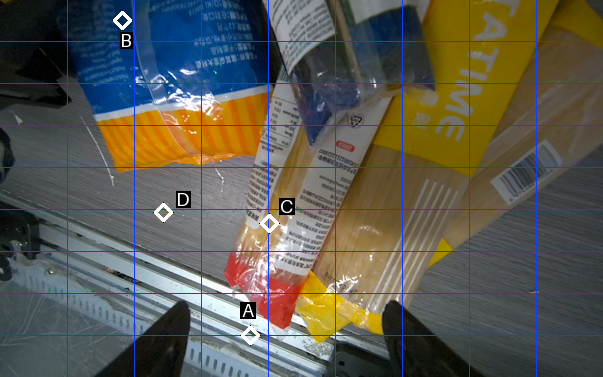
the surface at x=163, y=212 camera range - 24.1 centimeters
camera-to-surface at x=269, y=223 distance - 15.7 centimeters
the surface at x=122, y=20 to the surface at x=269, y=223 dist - 15.9 centimeters
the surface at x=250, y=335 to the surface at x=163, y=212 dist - 16.9 centimeters
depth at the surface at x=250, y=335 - 25.2 centimeters
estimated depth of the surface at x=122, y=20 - 13.6 centimeters
